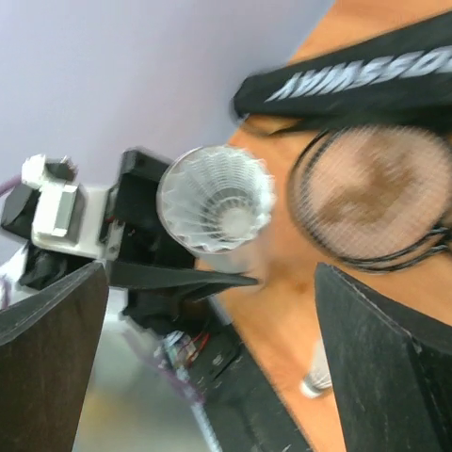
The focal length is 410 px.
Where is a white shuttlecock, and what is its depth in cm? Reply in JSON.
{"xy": [216, 200], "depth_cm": 25.4}
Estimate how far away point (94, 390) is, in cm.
79.3
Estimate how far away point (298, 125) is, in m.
0.664
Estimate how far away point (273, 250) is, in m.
0.613
